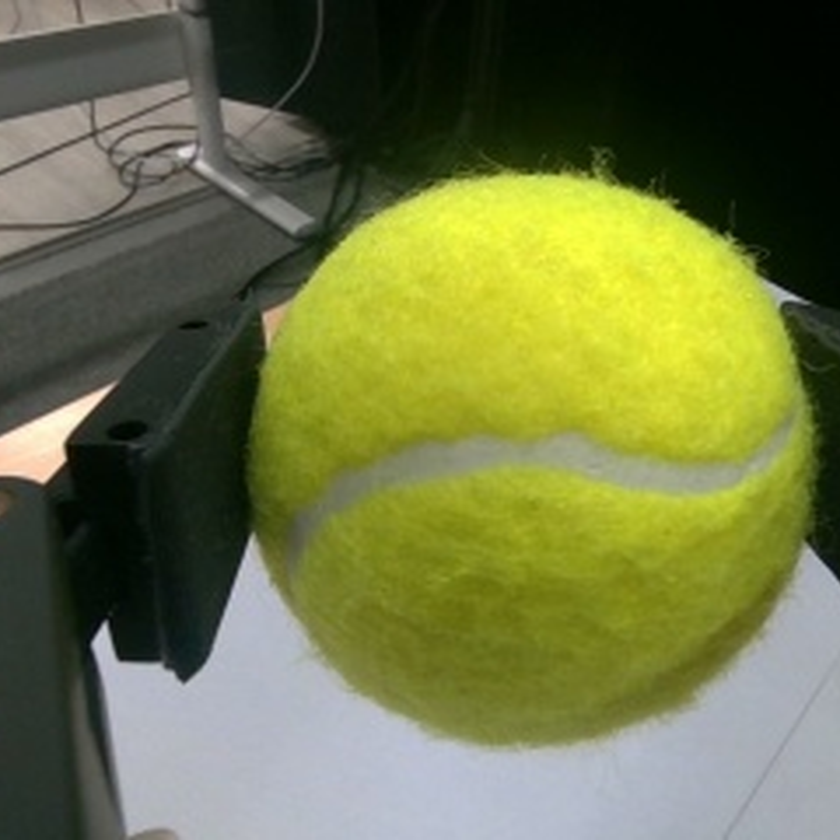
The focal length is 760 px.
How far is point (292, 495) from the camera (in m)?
0.09
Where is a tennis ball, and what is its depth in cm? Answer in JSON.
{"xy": [533, 456], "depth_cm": 7.5}
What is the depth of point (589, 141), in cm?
150.7
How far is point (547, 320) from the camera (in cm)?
7.6
